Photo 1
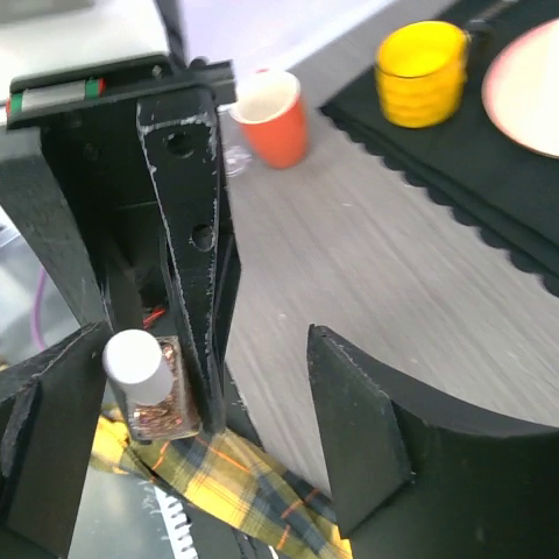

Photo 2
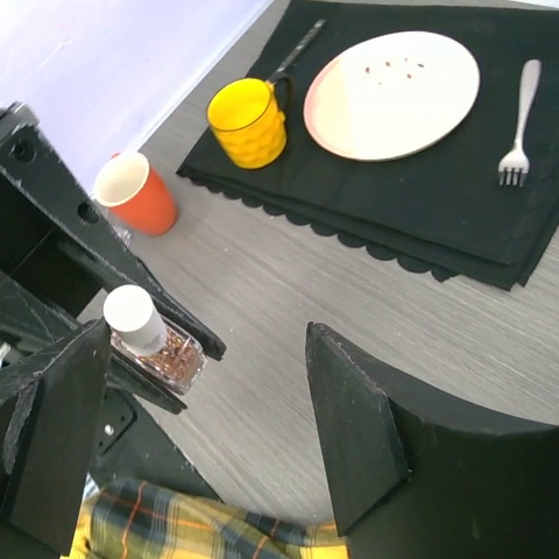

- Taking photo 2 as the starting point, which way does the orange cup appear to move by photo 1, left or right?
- right
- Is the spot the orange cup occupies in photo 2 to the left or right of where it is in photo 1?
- left
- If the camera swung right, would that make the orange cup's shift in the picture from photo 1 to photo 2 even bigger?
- yes
